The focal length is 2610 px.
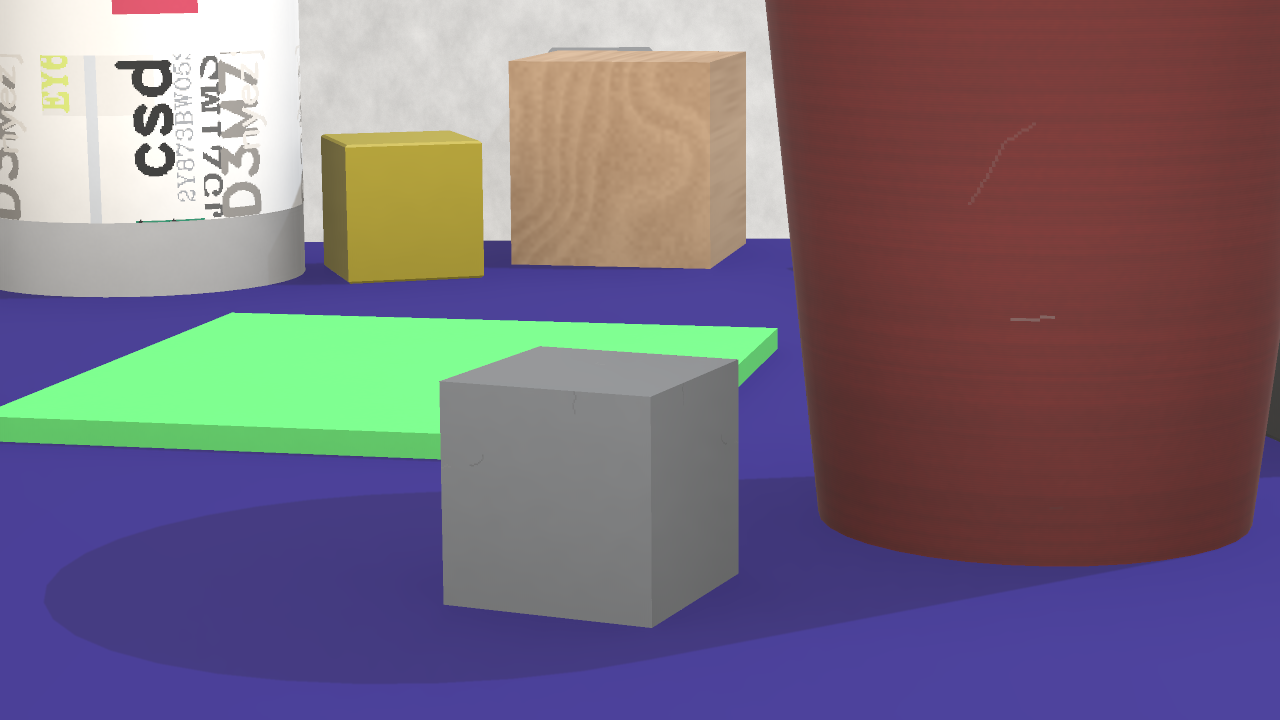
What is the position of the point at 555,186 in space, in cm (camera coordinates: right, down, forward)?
(-1.8, -3.8, 56.6)

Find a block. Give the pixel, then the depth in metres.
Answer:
(402, 206), 0.543 metres

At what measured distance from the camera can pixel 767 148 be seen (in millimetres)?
3149

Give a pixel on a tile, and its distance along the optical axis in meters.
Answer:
(321,381), 0.408 meters

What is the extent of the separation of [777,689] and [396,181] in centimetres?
29.9

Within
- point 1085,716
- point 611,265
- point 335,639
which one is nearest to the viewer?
point 1085,716

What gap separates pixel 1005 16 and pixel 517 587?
0.083m

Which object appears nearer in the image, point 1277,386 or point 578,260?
point 1277,386

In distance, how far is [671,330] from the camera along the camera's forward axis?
0.456 metres

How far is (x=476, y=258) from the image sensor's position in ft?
1.802

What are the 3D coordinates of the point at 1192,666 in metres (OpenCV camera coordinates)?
(0.056, 0.031, 0.265)

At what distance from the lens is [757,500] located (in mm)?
341

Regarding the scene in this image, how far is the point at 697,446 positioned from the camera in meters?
0.289

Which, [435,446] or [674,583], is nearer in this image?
[674,583]

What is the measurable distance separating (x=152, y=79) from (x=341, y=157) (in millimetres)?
44

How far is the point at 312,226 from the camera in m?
3.623

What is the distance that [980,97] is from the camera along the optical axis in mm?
292

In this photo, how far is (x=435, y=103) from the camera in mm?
3457

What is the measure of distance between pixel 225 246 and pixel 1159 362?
0.899ft
